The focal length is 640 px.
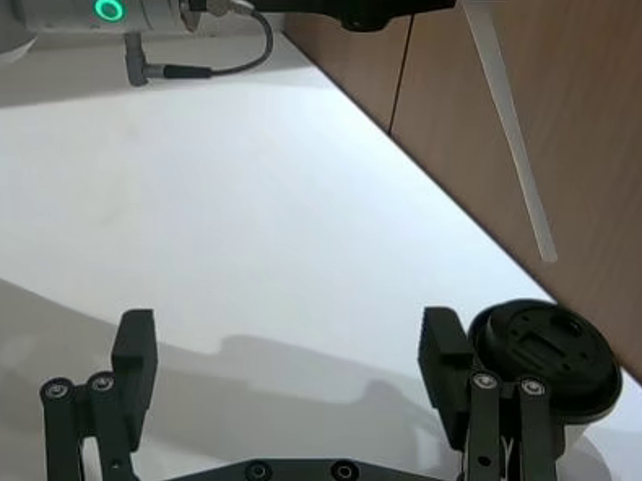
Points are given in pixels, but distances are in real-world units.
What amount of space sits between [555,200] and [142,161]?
1.366 feet

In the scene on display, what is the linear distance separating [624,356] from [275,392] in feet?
0.928

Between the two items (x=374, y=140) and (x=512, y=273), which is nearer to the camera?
(x=512, y=273)

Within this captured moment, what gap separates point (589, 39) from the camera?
50.7cm

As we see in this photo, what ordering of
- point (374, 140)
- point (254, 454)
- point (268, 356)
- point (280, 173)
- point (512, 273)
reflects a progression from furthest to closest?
point (374, 140), point (280, 173), point (512, 273), point (268, 356), point (254, 454)

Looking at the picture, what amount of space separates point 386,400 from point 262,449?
101 millimetres

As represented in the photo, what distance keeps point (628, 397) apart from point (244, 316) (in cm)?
29.9

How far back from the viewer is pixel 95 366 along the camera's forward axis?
1.538ft

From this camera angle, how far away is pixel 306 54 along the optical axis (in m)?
0.990

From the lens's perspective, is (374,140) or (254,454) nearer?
(254,454)

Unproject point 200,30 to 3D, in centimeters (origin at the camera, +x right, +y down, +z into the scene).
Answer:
(-19.2, -33.7, 99.0)

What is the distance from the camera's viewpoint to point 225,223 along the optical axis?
2.036 ft

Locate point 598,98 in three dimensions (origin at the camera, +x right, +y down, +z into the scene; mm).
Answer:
(213, -111, 512)

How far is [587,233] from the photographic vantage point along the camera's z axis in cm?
55.3

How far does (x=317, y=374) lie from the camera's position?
49.5 cm

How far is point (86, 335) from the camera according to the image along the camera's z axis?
49.0cm

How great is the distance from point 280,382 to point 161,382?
8.8 centimetres

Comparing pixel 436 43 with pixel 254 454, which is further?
pixel 436 43

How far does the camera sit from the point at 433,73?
2.300ft

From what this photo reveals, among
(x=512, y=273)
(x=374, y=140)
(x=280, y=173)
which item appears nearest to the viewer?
(x=512, y=273)

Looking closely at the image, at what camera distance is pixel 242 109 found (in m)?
0.809

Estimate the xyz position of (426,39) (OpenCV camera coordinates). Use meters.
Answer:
(0.115, -0.220, 0.701)

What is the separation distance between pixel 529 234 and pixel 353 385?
239 millimetres
